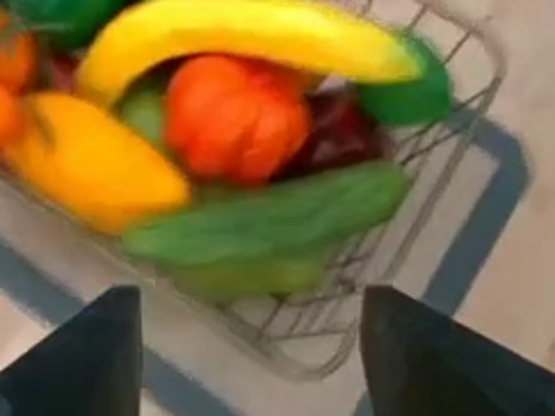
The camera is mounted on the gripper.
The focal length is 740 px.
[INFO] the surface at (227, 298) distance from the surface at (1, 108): 19 cm.
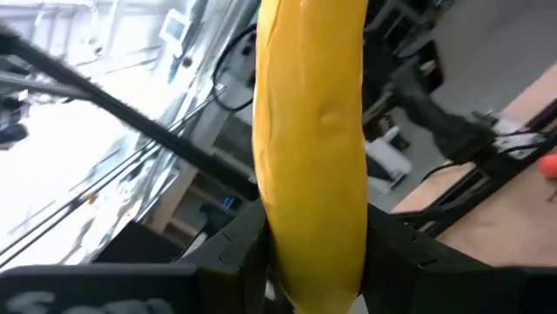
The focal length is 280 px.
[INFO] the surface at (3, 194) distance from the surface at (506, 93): 449 cm.
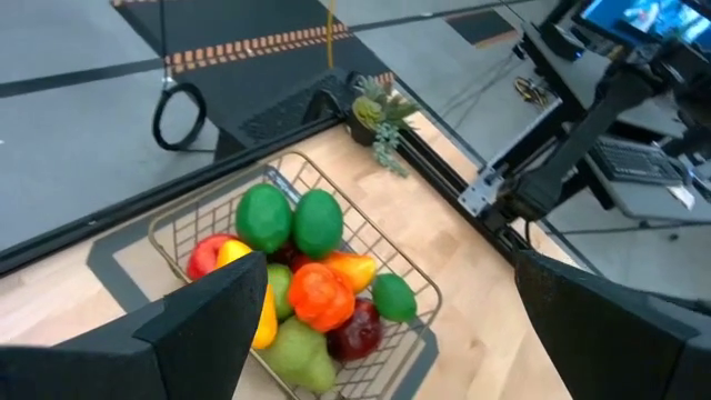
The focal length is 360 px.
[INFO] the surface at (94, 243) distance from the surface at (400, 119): 53 cm.
